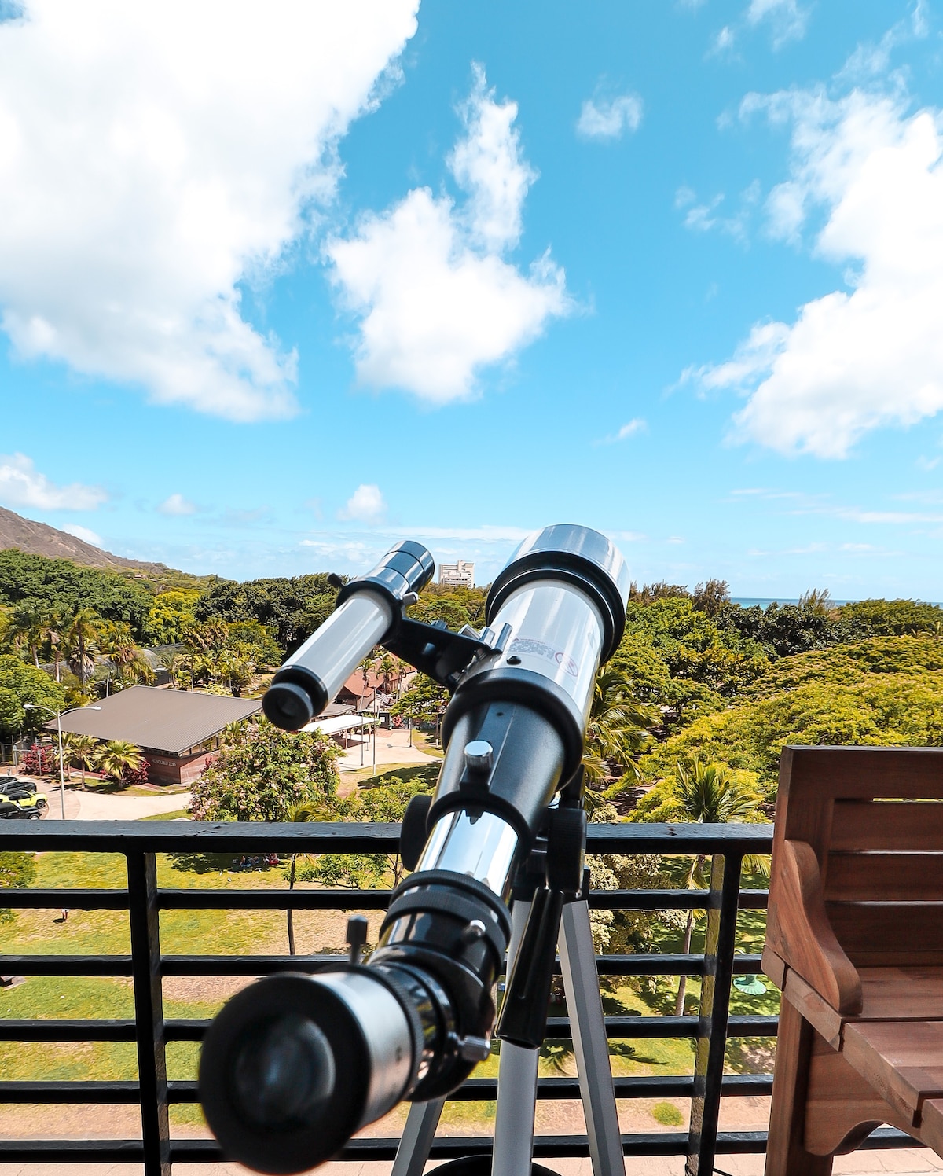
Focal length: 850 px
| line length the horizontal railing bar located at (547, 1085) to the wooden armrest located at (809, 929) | 53 cm |
